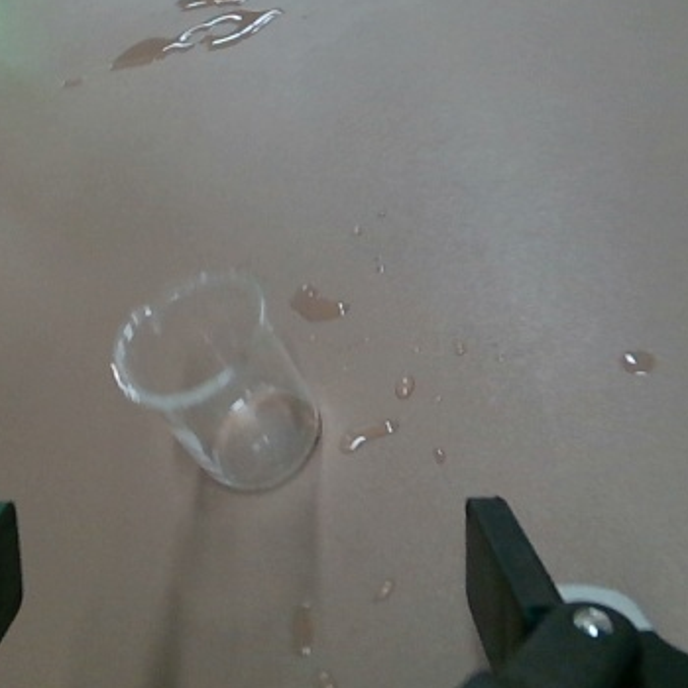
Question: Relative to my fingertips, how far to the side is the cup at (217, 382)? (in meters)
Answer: left by 0.015 meters

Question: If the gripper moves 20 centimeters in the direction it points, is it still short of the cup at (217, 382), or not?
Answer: no

